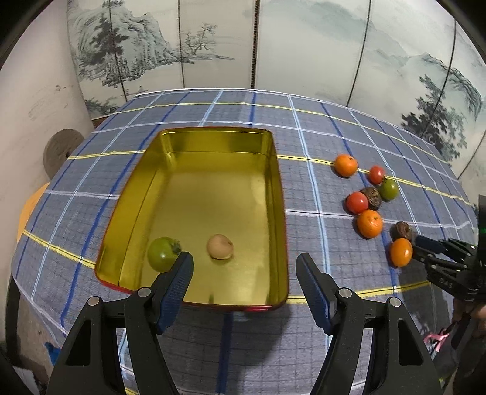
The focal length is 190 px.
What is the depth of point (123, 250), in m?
0.175
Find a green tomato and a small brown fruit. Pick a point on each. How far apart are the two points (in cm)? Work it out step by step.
Green tomato: pixel (164, 250), depth: about 15.8 cm
Small brown fruit: pixel (220, 247), depth: about 17.3 cm
Difference across the image: about 5.1 cm
Depth difference = 17.3 - 15.8 = 1.5 cm
Distance = sqrt(difference across the image^2 + depth difference^2) = sqrt(5.1^2 + 1.5^2) = 5.3 cm
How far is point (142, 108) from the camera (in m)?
0.424
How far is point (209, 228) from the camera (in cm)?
21.1
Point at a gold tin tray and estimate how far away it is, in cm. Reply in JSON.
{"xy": [198, 183], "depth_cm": 25.3}
